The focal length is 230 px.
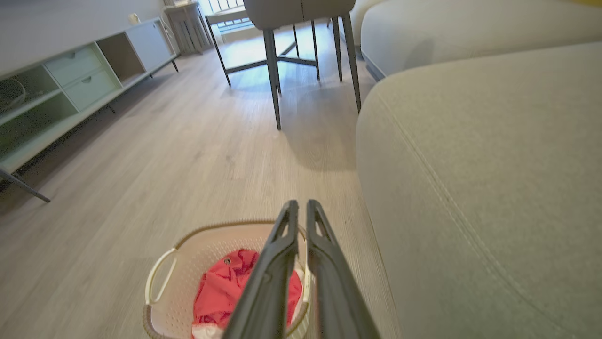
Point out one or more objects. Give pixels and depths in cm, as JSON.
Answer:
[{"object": "basket", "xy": [211, 242], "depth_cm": 52.8}]

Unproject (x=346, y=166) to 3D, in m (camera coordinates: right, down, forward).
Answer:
(0.169, 0.002, 0.801)

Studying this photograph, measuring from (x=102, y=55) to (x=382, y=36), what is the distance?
5.929 feet

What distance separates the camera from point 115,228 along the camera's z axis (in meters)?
0.789

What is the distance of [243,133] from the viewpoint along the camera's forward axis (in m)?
1.139

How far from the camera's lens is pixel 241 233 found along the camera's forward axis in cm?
51.9

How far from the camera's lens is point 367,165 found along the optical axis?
1.535ft

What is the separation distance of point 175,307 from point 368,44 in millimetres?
1551

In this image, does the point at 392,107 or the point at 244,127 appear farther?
the point at 244,127

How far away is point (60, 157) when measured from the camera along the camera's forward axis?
4.465 ft

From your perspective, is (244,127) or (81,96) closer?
(244,127)

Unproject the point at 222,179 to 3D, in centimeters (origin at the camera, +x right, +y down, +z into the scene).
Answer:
(-29.5, 5.2, 88.6)

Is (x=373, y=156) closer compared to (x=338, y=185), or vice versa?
(x=373, y=156)

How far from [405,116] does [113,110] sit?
2181mm

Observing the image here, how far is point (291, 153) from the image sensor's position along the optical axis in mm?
927

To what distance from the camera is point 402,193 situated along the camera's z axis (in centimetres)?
30.9

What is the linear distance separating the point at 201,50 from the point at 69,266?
2711 millimetres

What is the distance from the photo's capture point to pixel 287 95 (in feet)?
4.570
